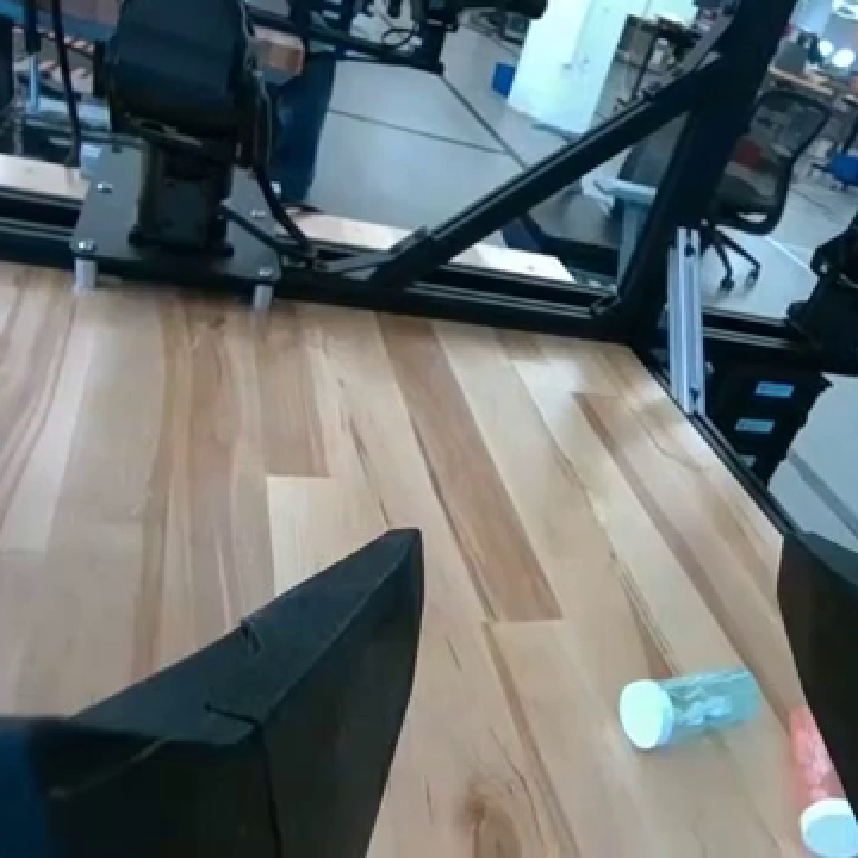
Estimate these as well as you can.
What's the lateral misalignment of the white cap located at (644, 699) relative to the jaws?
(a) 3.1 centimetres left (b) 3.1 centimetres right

b

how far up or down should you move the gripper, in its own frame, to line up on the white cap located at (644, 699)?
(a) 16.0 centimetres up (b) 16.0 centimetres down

b

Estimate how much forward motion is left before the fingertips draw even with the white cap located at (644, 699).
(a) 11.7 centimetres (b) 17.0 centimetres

b

